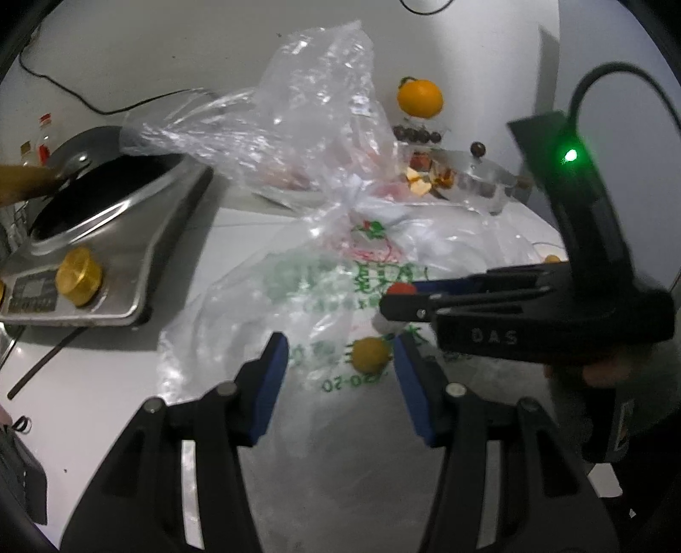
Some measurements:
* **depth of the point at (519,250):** 22 centimetres
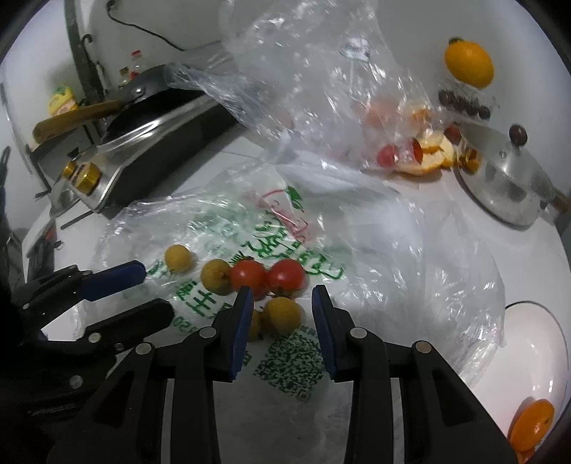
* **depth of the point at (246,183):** 19 centimetres
